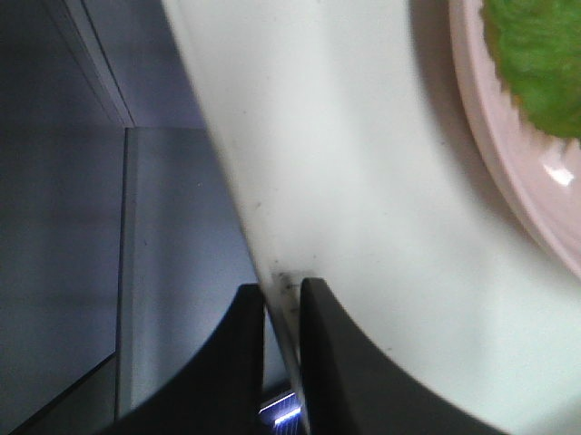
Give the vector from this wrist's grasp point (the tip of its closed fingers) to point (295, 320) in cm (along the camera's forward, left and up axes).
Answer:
(1.0, -0.4, -0.5)

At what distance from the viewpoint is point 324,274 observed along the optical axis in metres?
0.139

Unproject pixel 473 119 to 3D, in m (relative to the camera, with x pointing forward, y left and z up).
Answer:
(0.138, -0.059, 0.024)

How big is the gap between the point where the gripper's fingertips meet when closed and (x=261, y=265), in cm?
1.9

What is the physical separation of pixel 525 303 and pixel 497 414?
40 mm

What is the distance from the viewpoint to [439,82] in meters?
0.155

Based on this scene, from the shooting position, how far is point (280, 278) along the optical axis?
134 millimetres

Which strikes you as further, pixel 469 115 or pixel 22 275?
pixel 22 275

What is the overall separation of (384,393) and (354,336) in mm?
19

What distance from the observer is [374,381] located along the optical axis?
7.2 cm

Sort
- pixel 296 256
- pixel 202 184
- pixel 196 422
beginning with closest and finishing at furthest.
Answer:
1. pixel 196 422
2. pixel 296 256
3. pixel 202 184

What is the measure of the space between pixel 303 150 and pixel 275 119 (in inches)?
0.53

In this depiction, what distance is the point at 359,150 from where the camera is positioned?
0.150 meters

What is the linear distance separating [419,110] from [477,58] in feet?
0.091

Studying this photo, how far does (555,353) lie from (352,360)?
0.415ft

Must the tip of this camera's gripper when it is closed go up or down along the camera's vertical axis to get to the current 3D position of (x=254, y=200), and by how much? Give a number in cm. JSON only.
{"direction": "up", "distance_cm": 2.9}

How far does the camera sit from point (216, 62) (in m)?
0.136

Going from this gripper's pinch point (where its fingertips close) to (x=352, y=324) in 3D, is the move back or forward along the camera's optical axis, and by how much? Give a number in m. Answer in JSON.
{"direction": "back", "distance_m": 0.029}

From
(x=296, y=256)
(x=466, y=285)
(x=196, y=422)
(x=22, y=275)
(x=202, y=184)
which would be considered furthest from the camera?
(x=202, y=184)

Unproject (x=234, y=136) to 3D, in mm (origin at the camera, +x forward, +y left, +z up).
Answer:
(138, 14, 19)

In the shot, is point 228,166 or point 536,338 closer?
point 228,166

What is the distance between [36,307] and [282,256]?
36.98 inches

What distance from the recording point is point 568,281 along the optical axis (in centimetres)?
16.8

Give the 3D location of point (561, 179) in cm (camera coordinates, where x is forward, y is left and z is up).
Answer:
(16.4, -10.2, 0.7)

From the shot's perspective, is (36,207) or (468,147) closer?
(468,147)

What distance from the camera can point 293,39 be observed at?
0.143 m

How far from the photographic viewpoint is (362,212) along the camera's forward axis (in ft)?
0.485
